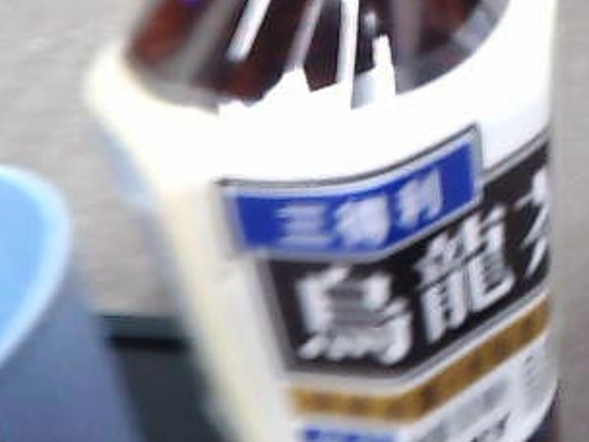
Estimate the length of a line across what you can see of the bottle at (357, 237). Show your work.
Actual span ≈ 5.0 cm
Edges: (161, 240), (548, 236)
Span in the image = √((548 − 161)² + (240 − 236)²) = 387 px
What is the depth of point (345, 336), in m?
0.109
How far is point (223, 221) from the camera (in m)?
0.102
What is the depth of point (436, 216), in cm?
9.9
